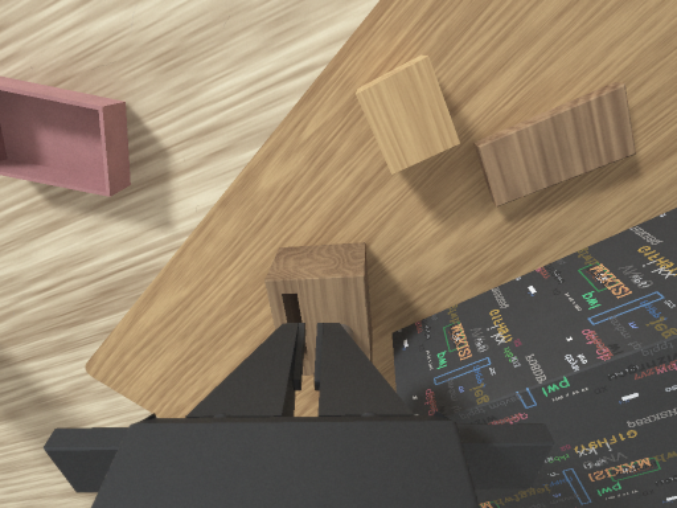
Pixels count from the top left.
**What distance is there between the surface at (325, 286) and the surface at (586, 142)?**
~14.8 cm

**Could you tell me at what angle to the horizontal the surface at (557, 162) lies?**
~0 deg

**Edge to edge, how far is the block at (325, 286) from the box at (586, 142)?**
~7.6 cm

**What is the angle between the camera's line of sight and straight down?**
~27 deg

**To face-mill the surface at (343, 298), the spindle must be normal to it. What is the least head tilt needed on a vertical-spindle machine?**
~0 deg

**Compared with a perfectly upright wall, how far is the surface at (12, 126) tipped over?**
~90 deg

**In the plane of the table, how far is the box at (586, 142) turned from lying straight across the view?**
~25 deg

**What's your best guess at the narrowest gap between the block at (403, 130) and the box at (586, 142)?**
~1.4 cm

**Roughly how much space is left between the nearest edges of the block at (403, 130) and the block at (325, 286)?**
~5.2 cm

